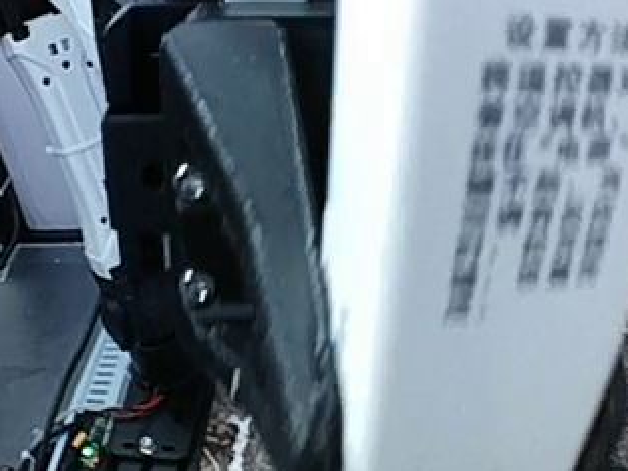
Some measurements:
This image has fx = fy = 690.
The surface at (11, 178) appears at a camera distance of 75.2 cm.
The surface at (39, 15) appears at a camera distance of 43.3 cm.
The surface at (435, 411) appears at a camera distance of 6.5 cm.
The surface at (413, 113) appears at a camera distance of 5.0 cm.
